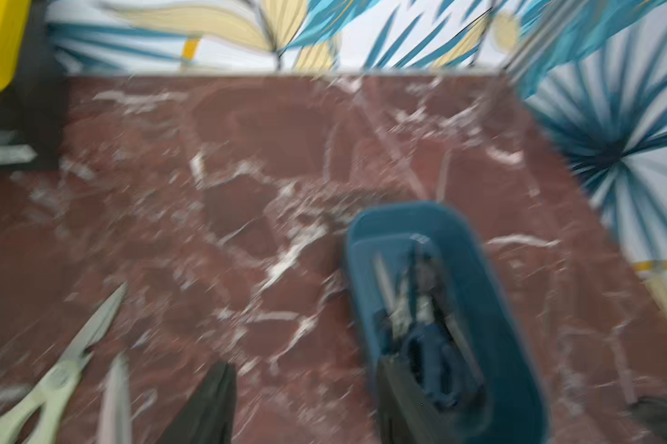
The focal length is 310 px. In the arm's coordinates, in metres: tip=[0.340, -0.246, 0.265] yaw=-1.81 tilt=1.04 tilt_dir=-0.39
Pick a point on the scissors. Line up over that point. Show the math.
Scissors: at (94, 329)
Where the gripper would land: (241, 388)
Gap right in the image ~ -0.142 m
Gap up in the image ~ 0.044 m
Image right, in the arm's axes = (cos(yaw), sin(yaw)) = (cos(-1.81), sin(-1.81)) = (-0.237, -0.972)
Image up, in the arm's axes = (-sin(yaw), cos(yaw)) = (0.972, -0.237)
Move = gap right * image right + gap up * image up = -0.142 * (-0.237, -0.972) + 0.044 * (0.972, -0.237) = (0.076, 0.128) m
Target = tip + move = (0.340, -0.246) + (0.076, 0.128) = (0.416, -0.118) m
Distance to move = sqrt(0.076**2 + 0.128**2) = 0.149 m
Lined up before moving (within 0.02 m)? 0.149 >= 0.02, so no
